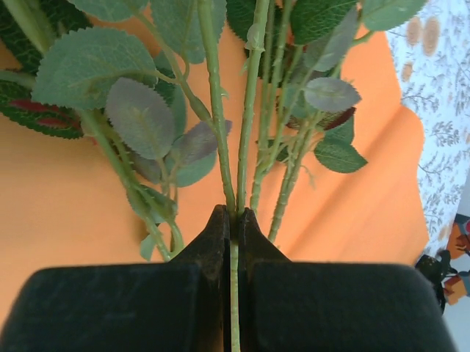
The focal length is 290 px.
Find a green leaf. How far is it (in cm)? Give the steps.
Position in the image: (87, 60)
Endpoints: (94, 27), (94, 108)
Size in the image = 108 − 27 = 81 px
Actual size ≈ 2.9 cm
Distance = focal length × actual size ÷ size in the image = 290 × 2.9 ÷ 81 = 10.4 cm
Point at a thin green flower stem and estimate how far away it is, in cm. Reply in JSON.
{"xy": [87, 116], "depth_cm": 11.8}
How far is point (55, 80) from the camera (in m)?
0.104
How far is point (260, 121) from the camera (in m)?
0.187
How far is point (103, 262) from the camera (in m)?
0.159
